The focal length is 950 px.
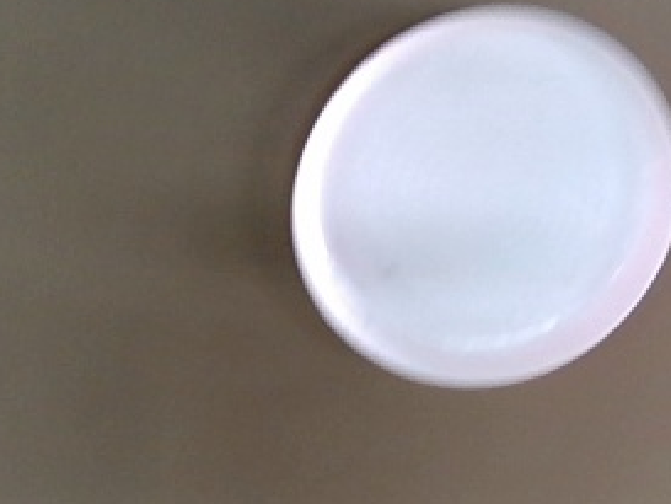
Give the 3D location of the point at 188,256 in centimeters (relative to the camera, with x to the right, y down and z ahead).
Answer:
(-6.9, 0.3, 46.8)

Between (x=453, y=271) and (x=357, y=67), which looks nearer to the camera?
(x=357, y=67)

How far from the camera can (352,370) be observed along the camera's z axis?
496mm

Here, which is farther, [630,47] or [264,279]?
[264,279]

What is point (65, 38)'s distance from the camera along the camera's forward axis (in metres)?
0.428

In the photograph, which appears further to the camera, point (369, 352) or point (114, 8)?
point (369, 352)

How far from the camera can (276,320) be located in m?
0.483

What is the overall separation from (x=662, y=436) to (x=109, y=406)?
304 mm

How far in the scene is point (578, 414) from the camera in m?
0.514

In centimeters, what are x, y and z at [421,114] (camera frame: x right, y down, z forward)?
(4.1, -6.3, 44.3)

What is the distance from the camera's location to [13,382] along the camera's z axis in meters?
0.488

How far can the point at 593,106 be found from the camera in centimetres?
44.3

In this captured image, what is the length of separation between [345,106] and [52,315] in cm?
17.5

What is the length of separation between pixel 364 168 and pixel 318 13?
0.072 metres

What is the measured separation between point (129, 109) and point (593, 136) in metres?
0.214

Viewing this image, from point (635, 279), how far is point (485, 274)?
0.250 ft

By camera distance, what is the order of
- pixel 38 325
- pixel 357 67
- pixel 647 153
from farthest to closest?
pixel 38 325 → pixel 647 153 → pixel 357 67

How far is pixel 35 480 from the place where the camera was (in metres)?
0.511

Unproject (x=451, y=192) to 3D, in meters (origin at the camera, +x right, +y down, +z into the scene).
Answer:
(0.056, -0.028, 0.459)

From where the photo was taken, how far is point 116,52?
1.413 feet

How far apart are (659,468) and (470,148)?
0.754 ft

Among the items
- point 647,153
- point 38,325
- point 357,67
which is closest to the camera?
point 357,67

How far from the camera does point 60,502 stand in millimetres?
517
